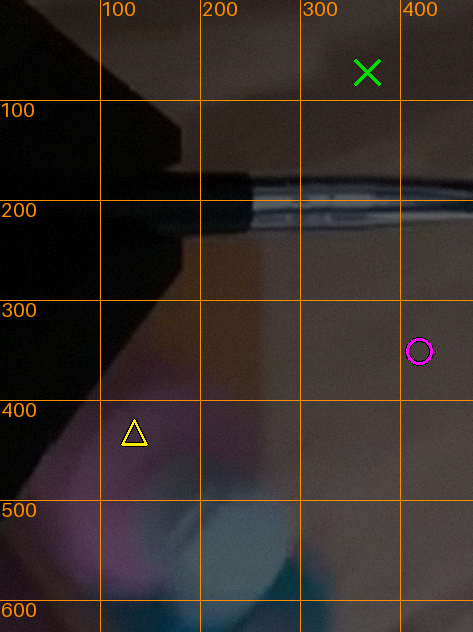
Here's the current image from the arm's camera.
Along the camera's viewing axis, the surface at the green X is 41.1 cm out.
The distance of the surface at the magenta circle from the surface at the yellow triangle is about 26.3 cm.
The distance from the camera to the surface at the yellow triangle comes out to 23.6 cm.
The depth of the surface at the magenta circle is 47.7 cm.
